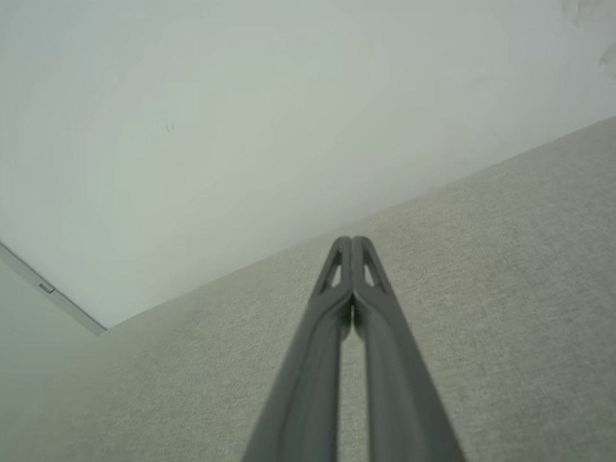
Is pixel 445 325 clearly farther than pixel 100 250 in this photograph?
No

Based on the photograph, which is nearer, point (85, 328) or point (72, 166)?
point (72, 166)

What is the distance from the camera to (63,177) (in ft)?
2.494

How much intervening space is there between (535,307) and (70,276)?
110.7 centimetres

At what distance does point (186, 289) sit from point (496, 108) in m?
0.834

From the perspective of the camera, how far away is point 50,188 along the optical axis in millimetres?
786

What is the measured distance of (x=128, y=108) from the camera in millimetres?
642

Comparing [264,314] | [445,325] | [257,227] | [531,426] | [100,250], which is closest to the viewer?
[531,426]

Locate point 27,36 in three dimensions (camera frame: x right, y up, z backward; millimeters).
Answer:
(-513, 356, -605)

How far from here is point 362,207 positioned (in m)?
0.647

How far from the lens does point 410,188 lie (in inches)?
23.93

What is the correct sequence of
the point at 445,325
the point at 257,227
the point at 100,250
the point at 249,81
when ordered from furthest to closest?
the point at 100,250 → the point at 257,227 → the point at 249,81 → the point at 445,325

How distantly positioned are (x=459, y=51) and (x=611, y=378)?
50.9 cm

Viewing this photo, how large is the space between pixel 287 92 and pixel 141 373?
482mm

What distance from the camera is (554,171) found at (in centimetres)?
30.2

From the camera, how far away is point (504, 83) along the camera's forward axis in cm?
48.5

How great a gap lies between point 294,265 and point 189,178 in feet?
1.240

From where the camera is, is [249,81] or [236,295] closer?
[236,295]

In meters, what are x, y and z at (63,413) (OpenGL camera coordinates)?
(-0.330, -0.247, -0.451)

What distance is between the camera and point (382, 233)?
38.3 centimetres

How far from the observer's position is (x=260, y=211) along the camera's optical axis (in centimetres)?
70.2

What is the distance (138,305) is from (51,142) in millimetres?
470

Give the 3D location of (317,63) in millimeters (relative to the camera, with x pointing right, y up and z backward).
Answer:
(16, 286, -532)
